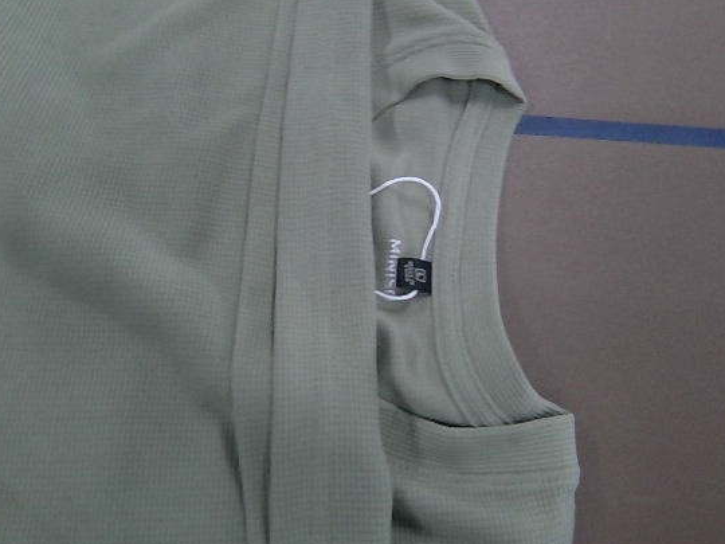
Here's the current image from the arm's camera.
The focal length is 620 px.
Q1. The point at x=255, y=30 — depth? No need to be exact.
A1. about 0.28 m

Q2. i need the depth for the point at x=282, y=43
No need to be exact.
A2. about 0.28 m

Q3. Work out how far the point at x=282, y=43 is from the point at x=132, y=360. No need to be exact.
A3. about 0.15 m

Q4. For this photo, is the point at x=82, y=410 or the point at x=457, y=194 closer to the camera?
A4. the point at x=82, y=410

